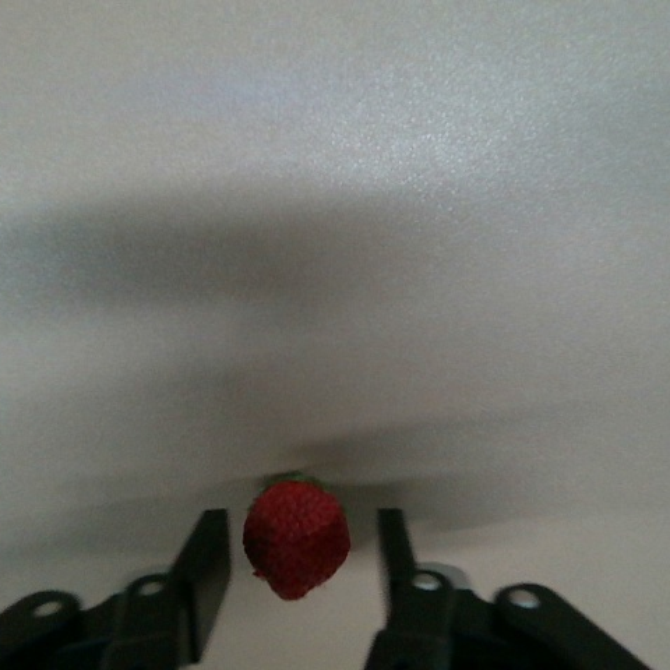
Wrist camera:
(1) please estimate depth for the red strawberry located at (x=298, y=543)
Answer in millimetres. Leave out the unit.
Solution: 141
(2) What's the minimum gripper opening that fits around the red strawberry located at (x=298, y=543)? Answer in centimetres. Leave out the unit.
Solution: 2.9
